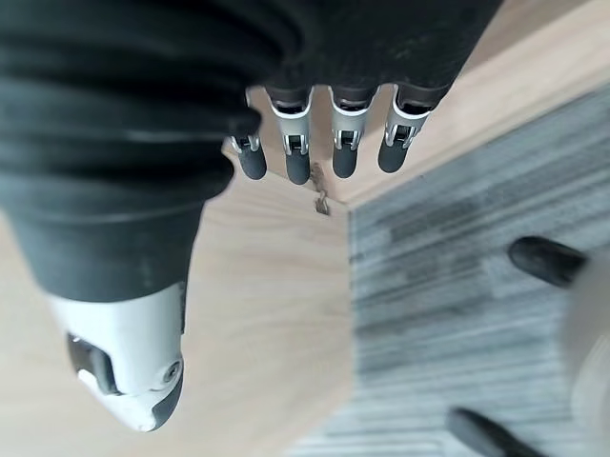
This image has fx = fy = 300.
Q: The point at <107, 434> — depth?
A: Roughly 9.1 inches.
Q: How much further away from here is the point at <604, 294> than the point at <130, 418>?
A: By about 7.1 inches.
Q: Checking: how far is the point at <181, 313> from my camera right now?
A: Approximately 3.2 inches.
